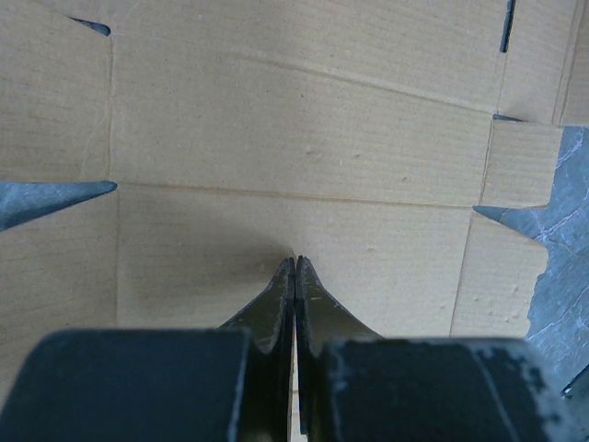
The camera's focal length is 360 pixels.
Looking at this photo, what's the depth of the surface at (x=443, y=215)?
Answer: 7.3 inches.
Which is closer: the surface at (x=319, y=168), the surface at (x=57, y=422)?
Answer: The surface at (x=57, y=422).
Let me know the depth of the surface at (x=433, y=54).
Answer: 6.6 inches.
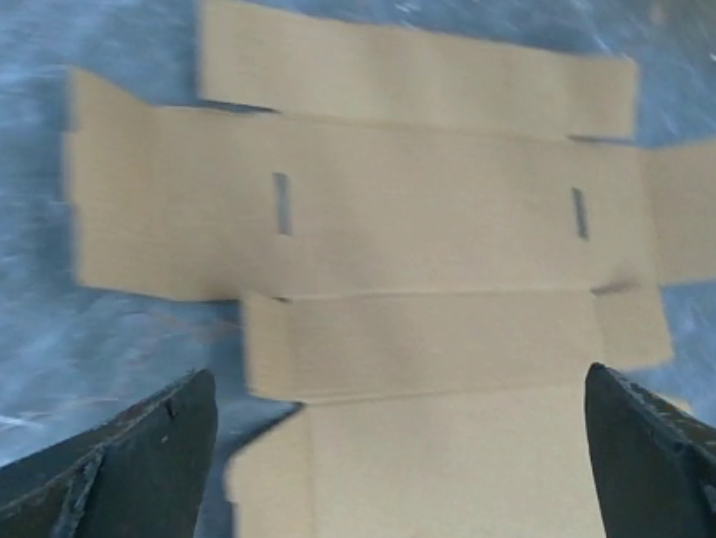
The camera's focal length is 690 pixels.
Looking at this photo, what's the depth of the surface at (x=328, y=500)?
Answer: 11.9 inches.
Which is closer: the surface at (x=380, y=493), the surface at (x=84, y=185)?
Answer: The surface at (x=84, y=185).
Let me know the depth of the surface at (x=446, y=305).
Answer: 13.6 inches.
